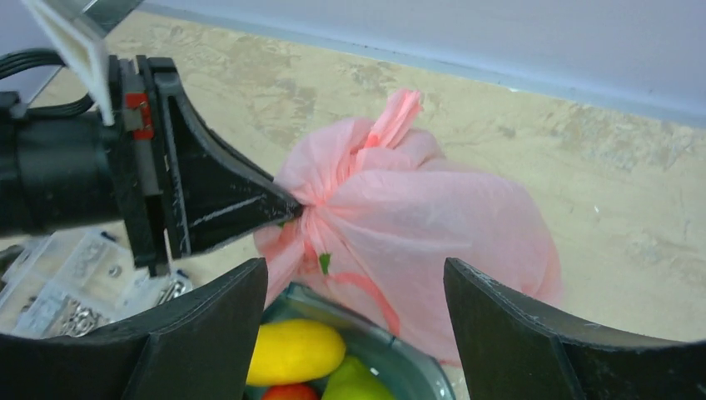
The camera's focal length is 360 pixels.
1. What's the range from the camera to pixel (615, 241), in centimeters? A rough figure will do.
39 centimeters.
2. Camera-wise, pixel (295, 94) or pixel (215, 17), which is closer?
Pixel (295, 94).
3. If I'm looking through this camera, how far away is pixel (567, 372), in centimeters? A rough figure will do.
6 centimeters.
